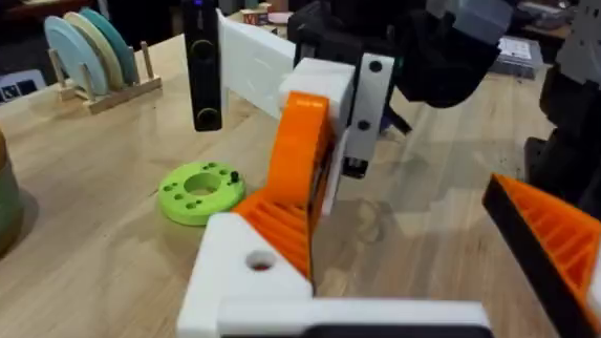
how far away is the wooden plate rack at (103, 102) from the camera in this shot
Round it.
56 centimetres
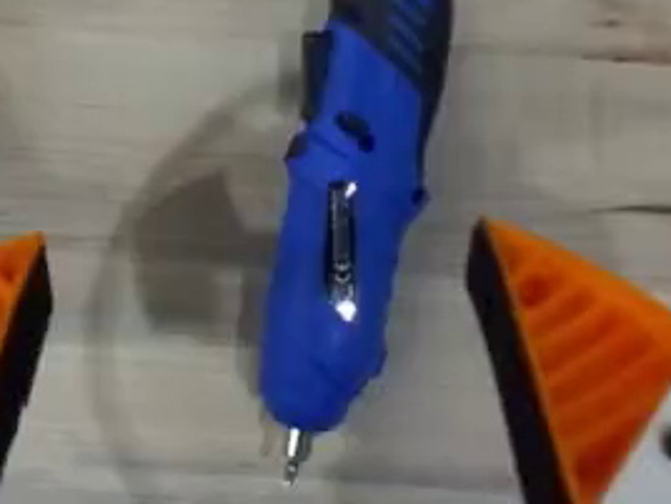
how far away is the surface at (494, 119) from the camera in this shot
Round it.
38 centimetres
